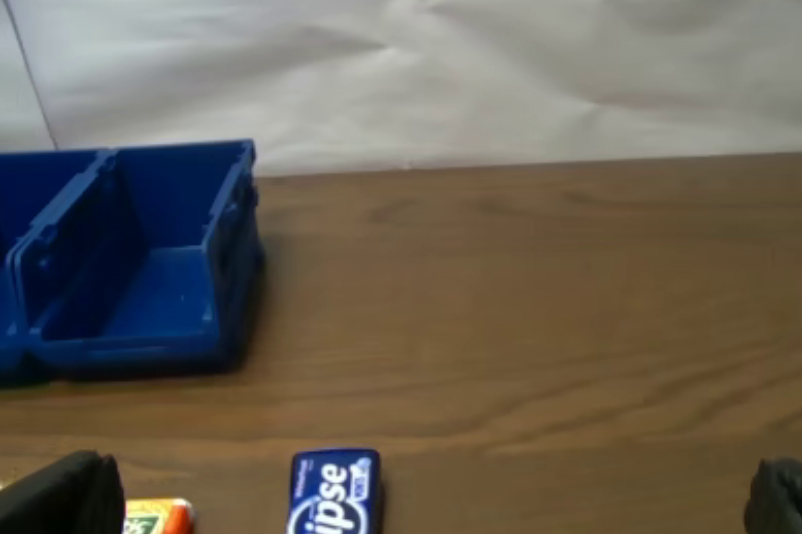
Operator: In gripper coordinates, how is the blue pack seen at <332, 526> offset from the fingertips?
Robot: left 45 mm; down 145 mm; forward 107 mm
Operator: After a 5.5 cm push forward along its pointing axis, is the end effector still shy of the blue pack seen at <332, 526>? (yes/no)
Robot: yes
